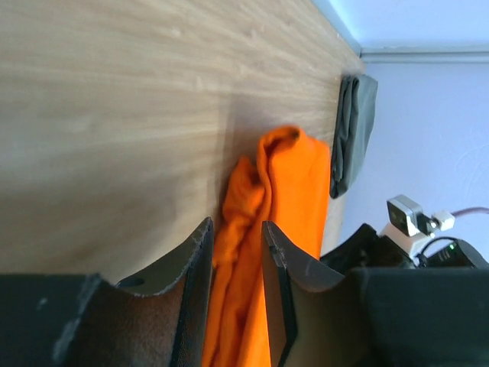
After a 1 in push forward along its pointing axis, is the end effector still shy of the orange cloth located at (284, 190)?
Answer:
yes
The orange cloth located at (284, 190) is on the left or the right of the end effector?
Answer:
right
